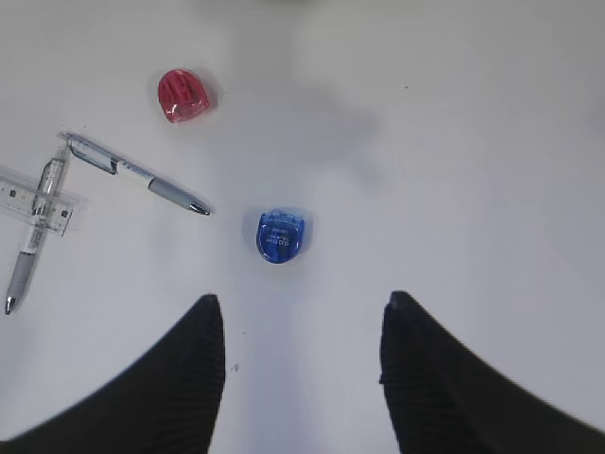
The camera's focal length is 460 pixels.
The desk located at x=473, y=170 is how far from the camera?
The depth is 37.9 centimetres.

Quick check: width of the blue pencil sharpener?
It measures about 4.1 centimetres.

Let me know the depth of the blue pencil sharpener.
37.1 centimetres, roughly.

